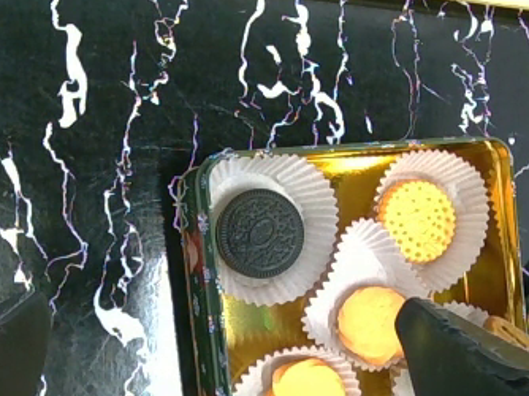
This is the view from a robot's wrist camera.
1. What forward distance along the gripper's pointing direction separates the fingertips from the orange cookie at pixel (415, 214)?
about 15.1 cm
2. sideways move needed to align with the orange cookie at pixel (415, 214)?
right 10.3 cm
